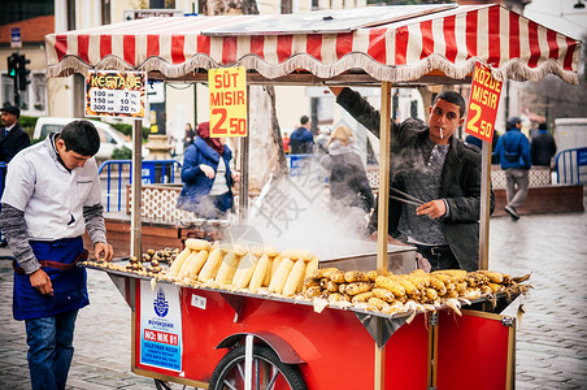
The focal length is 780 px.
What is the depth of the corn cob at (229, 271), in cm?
466.8
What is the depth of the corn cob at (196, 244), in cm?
492.2
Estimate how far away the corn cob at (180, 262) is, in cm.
492.2
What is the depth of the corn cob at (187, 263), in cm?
484.4
